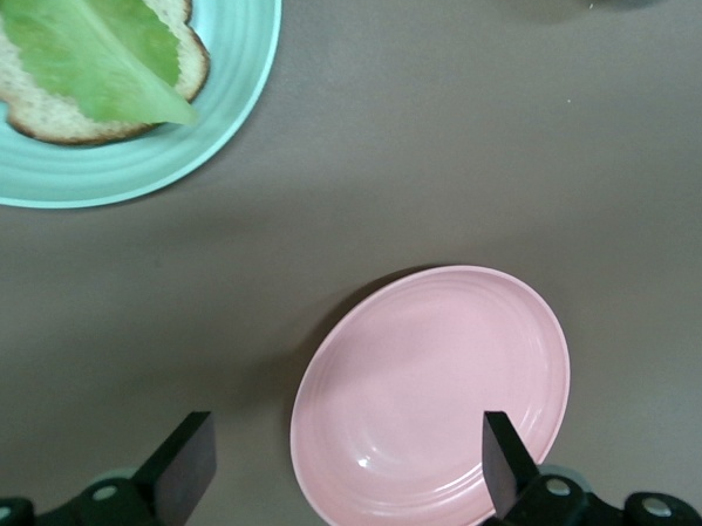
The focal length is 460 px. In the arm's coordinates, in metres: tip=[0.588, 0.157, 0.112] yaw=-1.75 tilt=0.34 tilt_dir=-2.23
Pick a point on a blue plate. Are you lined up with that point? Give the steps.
Blue plate: at (236, 21)
Where the gripper would land: (302, 309)
Gap right in the image ~ -0.023 m
Gap up in the image ~ 0.157 m
Image right, in the arm's axes = (cos(yaw), sin(yaw)) = (cos(-1.75), sin(-1.75)) = (-0.178, -0.984)
Image up, in the arm's axes = (-sin(yaw), cos(yaw)) = (0.984, -0.178)
Move = gap right * image right + gap up * image up = -0.023 * (-0.178, -0.984) + 0.157 * (0.984, -0.178) = (0.159, -0.005) m
New position = tip + move = (0.588, 0.157) + (0.159, -0.005) = (0.747, 0.152) m
Distance to move = sqrt(0.159**2 + (-0.005)**2) = 0.159 m
Lined up (within 0.02 m)? 0.159 >= 0.02, so no
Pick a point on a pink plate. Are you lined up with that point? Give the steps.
Pink plate: at (449, 345)
Where the gripper would land: (302, 309)
Gap right in the image ~ 0.097 m
Gap up in the image ~ -0.037 m
Image right, in the arm's axes = (cos(yaw), sin(yaw)) = (cos(-1.75), sin(-1.75)) = (-0.178, -0.984)
Image up, in the arm's axes = (-sin(yaw), cos(yaw)) = (0.984, -0.178)
Move = gap right * image right + gap up * image up = 0.097 * (-0.178, -0.984) + (-0.037) * (0.984, -0.178) = (-0.054, -0.089) m
New position = tip + move = (0.588, 0.157) + (-0.054, -0.089) = (0.534, 0.068) m
Distance to move = sqrt((-0.054)**2 + (-0.089)**2) = 0.104 m
Lined up (within 0.02 m)? 0.104 >= 0.02, so no
